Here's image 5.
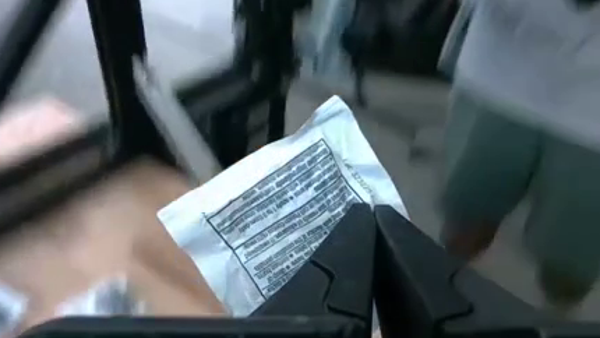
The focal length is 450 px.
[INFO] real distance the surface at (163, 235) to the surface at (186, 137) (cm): 11
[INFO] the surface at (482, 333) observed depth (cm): 5
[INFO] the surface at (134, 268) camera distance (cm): 43
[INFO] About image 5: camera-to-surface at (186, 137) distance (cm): 51
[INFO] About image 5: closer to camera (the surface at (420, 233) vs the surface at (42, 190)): surface at (420, 233)
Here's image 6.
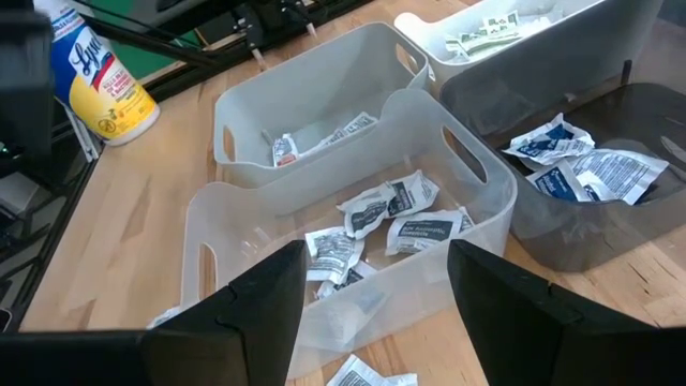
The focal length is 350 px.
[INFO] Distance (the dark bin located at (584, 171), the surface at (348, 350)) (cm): 19
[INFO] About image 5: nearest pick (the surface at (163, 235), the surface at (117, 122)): surface at (163, 235)
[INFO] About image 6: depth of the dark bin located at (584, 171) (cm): 22
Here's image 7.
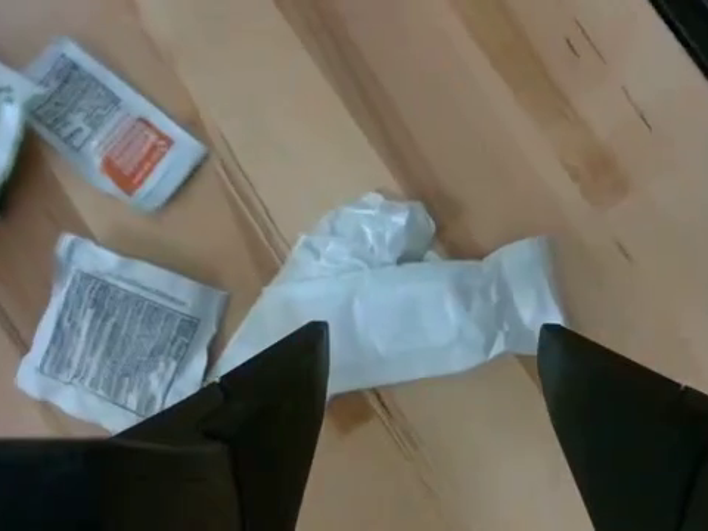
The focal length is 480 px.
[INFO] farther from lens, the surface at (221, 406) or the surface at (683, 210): surface at (683, 210)
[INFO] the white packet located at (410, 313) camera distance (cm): 14
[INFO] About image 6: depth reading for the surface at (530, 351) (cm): 7
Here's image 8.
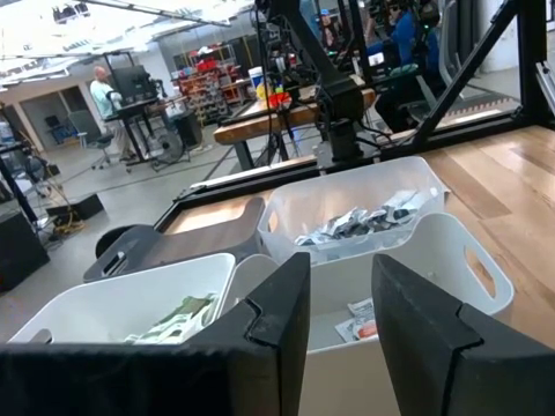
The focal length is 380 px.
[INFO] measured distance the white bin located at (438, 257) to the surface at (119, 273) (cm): 37
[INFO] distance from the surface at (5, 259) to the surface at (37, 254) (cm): 23
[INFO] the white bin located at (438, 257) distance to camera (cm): 35
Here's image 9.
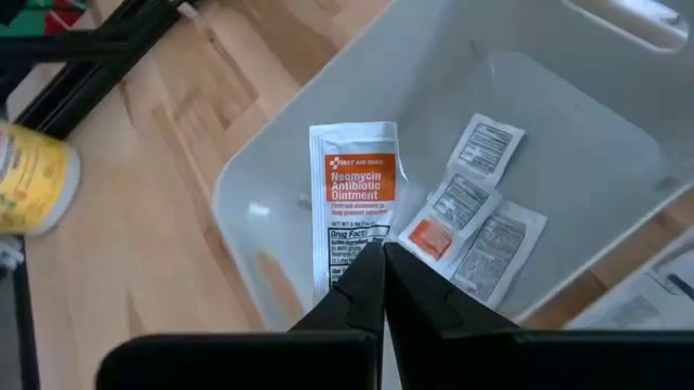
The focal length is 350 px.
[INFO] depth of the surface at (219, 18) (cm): 35
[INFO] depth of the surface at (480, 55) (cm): 22
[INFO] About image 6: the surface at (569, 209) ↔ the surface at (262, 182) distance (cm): 22
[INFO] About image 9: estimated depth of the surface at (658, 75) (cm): 15
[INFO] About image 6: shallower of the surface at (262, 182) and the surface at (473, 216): surface at (473, 216)
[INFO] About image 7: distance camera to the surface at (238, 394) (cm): 7
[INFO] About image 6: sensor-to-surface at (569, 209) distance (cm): 16
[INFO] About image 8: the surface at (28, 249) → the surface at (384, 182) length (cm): 333
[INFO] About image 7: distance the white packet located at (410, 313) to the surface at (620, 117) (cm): 9
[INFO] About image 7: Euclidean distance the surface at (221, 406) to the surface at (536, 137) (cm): 12
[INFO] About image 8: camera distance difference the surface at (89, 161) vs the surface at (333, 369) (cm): 464
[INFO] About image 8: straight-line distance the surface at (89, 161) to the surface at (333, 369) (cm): 524
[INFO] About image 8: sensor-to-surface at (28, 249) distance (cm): 313
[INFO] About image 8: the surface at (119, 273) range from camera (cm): 47
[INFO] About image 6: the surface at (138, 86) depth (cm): 57
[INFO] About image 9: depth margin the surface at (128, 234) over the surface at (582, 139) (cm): 13
